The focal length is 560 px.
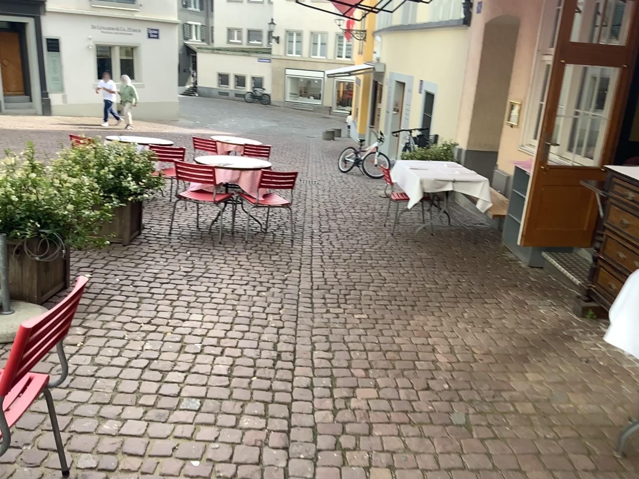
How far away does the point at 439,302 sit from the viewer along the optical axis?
416 cm

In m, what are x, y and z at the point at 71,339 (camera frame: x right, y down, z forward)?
(-1.33, 0.54, 3.02)

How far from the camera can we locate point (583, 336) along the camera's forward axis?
3.63 metres

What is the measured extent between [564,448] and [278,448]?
3.93ft

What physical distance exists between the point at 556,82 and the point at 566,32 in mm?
386

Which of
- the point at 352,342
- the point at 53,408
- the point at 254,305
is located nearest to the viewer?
the point at 53,408

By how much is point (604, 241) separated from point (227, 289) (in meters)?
2.65

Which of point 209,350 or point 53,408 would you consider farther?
point 209,350

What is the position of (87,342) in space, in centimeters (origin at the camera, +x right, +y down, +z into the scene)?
(-125, 55, 303)

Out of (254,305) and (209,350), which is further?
(254,305)

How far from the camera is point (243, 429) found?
239 centimetres

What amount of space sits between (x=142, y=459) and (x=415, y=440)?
110 cm

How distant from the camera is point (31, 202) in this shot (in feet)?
11.1

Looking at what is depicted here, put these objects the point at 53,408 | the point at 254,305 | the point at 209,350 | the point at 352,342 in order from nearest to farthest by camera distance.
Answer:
the point at 53,408 → the point at 209,350 → the point at 352,342 → the point at 254,305

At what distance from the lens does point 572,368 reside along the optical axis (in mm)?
3139

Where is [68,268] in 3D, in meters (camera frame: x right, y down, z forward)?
(-1.68, 0.19, 3.80)

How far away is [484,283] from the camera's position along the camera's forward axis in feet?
15.3

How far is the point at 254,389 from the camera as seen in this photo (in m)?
2.73

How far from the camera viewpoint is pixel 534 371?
3.08 meters

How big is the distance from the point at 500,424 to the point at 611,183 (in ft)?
6.59

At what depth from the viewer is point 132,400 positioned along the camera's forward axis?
251 centimetres

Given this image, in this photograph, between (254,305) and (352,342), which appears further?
(254,305)

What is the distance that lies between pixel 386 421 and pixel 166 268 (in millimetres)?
2567
